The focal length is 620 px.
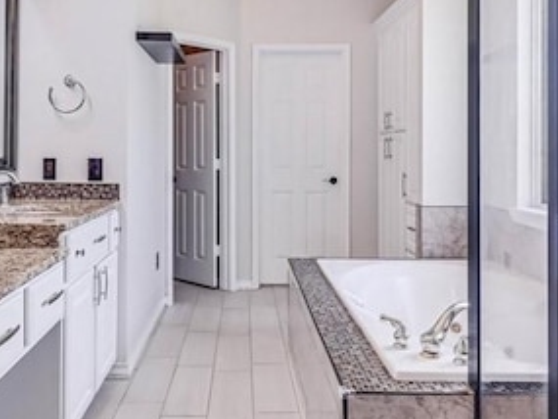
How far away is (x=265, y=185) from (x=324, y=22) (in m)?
1.40

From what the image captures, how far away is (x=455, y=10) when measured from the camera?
351 centimetres

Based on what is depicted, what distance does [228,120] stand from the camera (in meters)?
4.83

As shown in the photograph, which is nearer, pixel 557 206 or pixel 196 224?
pixel 557 206

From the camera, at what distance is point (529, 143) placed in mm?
1718

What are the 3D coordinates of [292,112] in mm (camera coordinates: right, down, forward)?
(102, -801, 4994)

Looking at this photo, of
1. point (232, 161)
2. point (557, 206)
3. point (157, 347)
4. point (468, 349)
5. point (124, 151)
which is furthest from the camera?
point (232, 161)

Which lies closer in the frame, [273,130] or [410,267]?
[410,267]

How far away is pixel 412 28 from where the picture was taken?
384cm

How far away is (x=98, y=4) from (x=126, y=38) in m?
0.21

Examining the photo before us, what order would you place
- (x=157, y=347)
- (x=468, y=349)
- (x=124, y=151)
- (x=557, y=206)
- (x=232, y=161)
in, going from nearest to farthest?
(x=557, y=206) → (x=468, y=349) → (x=124, y=151) → (x=157, y=347) → (x=232, y=161)

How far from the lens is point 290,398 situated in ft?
9.46

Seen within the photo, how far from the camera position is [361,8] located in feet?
16.1

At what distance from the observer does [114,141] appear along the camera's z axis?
3.00 metres

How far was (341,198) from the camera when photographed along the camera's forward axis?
5049 mm

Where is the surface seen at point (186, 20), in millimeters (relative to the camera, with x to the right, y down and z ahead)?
(-679, -1387, 4371)

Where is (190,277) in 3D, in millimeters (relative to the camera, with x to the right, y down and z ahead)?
(-748, 553, 5168)

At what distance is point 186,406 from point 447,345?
1.15 m

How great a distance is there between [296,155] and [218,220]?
827 mm

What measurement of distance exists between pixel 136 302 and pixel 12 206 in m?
0.93

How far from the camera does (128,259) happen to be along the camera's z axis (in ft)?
10.2

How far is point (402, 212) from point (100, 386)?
2.27 meters

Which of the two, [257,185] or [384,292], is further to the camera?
[257,185]
